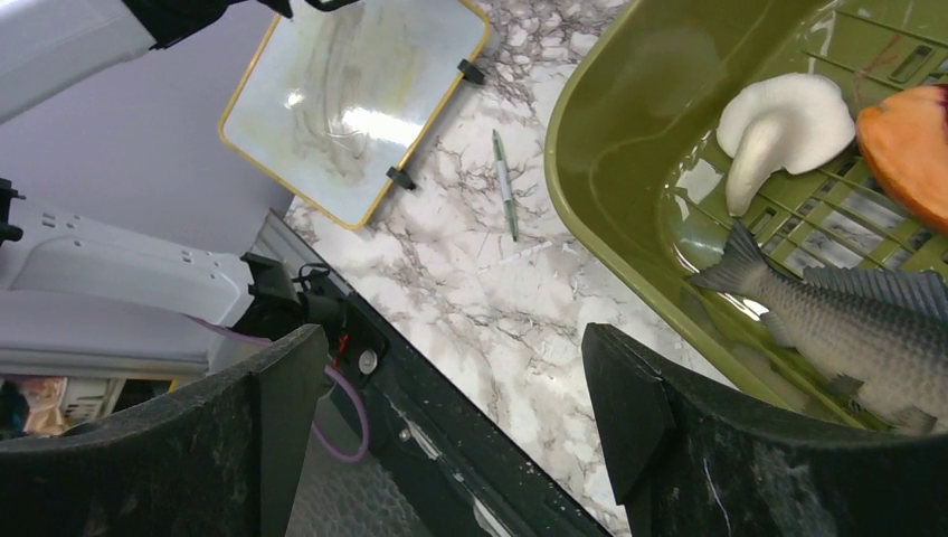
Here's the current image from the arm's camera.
tool tip to the olive-green tub at (609, 124)	8.4 in
gripper advance to level with the white mushroom at (783, 118)	7.5 in
viewer distance to the orange slice at (910, 147)	10.4 in
end effector lateral offset to the white mushroom at (783, 118)	8.1 in to the right
left or right the orange slice at (910, 147)	Right
